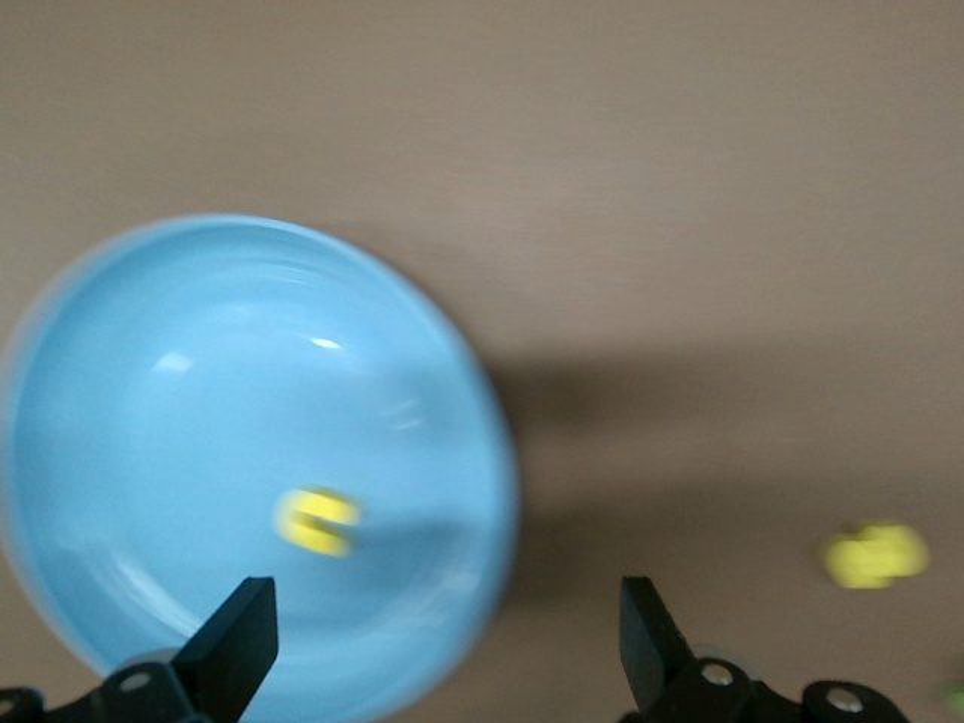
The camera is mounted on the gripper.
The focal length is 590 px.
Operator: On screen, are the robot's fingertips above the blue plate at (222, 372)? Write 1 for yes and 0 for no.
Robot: 0
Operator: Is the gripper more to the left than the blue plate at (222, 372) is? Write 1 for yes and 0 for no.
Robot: 0
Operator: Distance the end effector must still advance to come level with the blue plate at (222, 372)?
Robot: 6.7 centimetres
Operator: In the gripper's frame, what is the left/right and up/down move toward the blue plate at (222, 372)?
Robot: 9.3 centimetres left / 5.5 centimetres up
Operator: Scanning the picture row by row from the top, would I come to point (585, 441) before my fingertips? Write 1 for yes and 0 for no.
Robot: 1
